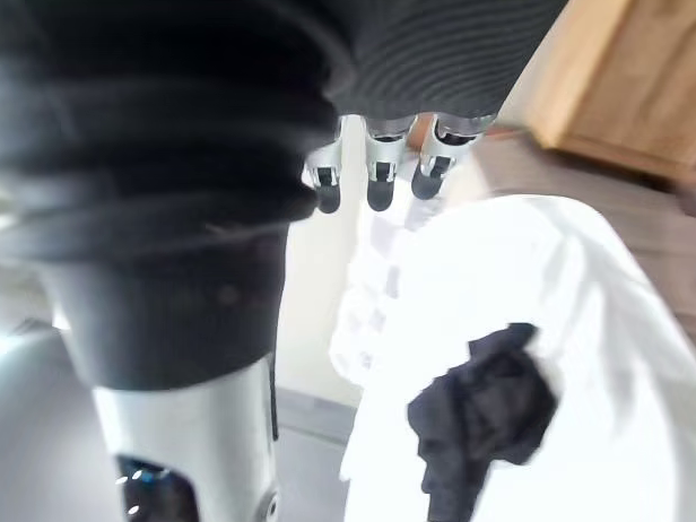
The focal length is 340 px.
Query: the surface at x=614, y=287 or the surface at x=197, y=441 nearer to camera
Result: surface at x=197, y=441
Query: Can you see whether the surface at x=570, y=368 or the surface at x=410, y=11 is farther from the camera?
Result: surface at x=570, y=368
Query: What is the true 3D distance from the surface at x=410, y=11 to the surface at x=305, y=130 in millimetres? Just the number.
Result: 29
